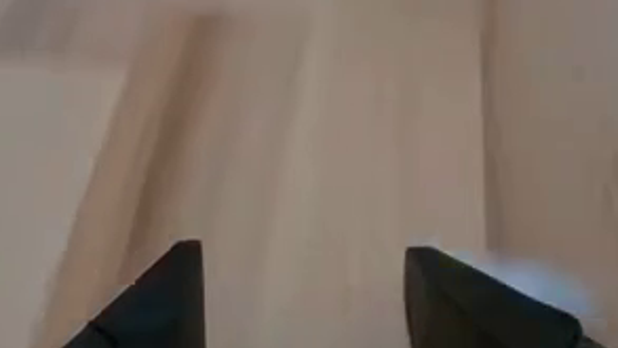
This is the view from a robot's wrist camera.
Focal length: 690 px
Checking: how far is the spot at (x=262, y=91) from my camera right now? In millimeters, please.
178 mm
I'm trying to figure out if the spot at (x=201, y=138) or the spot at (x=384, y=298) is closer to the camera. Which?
the spot at (x=384, y=298)
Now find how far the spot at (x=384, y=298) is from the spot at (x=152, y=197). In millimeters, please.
59 mm
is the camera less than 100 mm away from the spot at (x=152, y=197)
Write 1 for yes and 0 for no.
0
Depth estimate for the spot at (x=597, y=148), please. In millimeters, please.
167 mm
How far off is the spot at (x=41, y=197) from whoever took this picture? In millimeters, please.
160 mm
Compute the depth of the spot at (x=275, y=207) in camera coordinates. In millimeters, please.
158 mm
